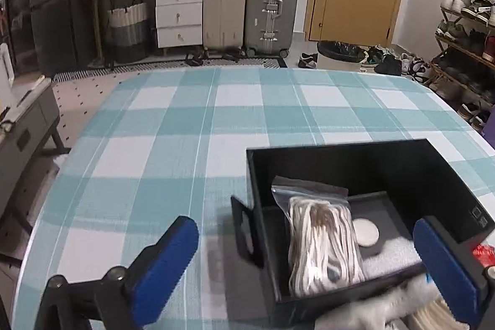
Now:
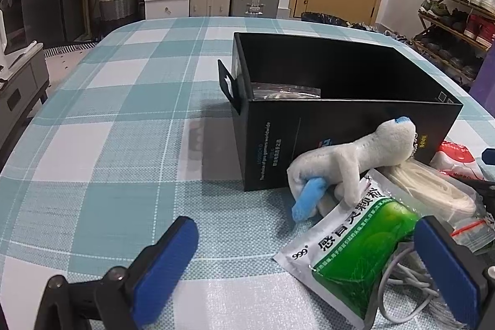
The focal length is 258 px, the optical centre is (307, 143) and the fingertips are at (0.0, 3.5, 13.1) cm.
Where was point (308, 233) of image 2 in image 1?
out of view
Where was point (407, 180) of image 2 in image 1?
[429, 324]
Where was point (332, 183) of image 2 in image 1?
out of view
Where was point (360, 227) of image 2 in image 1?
out of view
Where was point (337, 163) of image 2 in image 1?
[363, 327]
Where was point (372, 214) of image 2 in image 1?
out of view
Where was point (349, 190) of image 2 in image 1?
out of view
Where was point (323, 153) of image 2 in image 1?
[351, 317]
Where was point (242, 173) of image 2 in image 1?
[269, 318]
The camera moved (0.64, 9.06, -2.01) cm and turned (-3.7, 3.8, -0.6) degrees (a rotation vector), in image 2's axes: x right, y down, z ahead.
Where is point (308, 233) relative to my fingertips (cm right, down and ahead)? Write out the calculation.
Same point in image 1: out of view, so can't triangulate
Depth ≈ 14.6 cm
Right of the camera ≈ 0.1 cm
Down from the camera ≈ 5.4 cm
From the fingertips = (right, down, depth) − fingertips = (0.1, 5.4, 14.6) − (0.0, 3.5, 13.1) = (0.1, 1.9, 1.5) cm
If I closed now, would that point be between the fingertips? no
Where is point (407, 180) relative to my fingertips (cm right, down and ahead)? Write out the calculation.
Same point in image 1: (429, 324)
Lens distortion: too large to triangulate
Depth ≈ 16.2 cm
Right of the camera ≈ 6.7 cm
Down from the camera ≈ 2.5 cm
From the fingertips = (right, down, depth) − fingertips = (6.7, 2.5, 16.2) − (0.0, 3.5, 13.1) = (6.7, -1.0, 3.1) cm
If I closed now, would that point be between the fingertips? no
